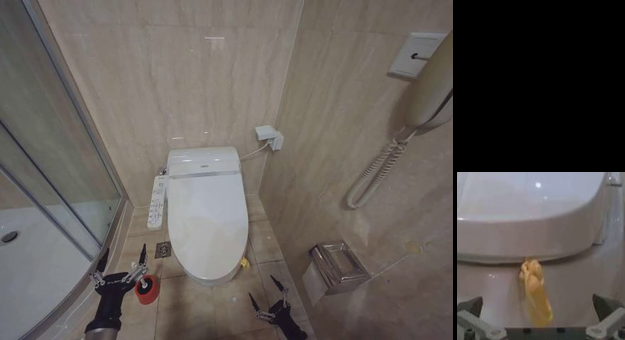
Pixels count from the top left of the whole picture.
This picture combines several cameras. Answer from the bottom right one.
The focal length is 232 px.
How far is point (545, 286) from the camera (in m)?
0.333
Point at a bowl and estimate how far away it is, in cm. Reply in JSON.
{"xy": [500, 290], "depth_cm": 31.5}
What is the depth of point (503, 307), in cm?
31.4
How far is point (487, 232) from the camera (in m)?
0.300
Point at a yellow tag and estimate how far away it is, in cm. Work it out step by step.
Location: (535, 290)
Edges: (524, 295), (544, 290)
Apparent span = √((544 − 524)² + (295 − 290)²) = 21 px
Physical span ≈ 2.9 cm
Distance from the camera = focal length × physical span ÷ apparent span = 232 × 2.9 ÷ 21 = 32.0 cm
